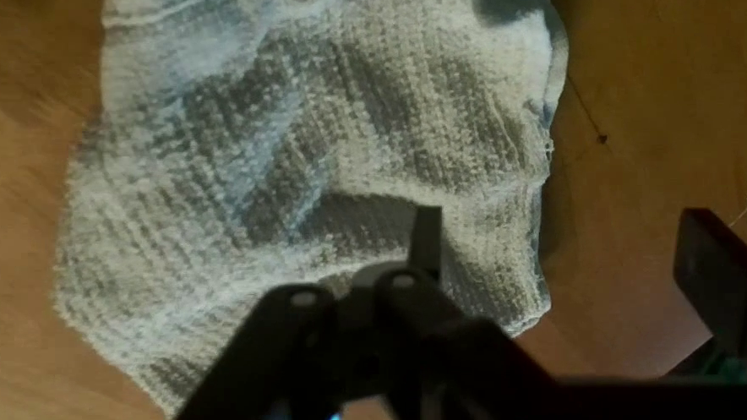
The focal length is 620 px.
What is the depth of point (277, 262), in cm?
20.4
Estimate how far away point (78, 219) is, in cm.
17.4
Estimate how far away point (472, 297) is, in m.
0.274
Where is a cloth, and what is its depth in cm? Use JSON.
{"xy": [335, 48], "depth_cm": 19.2}
